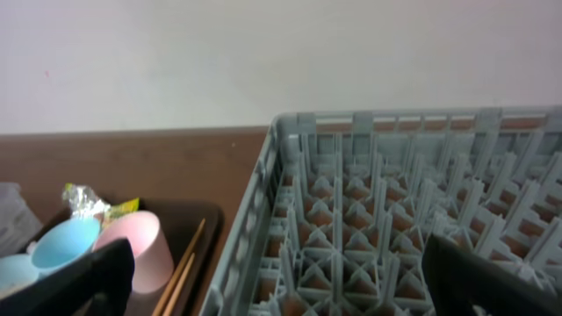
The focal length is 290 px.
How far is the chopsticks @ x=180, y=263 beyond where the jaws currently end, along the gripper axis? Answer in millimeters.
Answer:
Still 217 mm.
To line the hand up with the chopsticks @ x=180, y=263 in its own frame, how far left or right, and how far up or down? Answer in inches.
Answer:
Shift 5.3 in to the left and 8.7 in down.
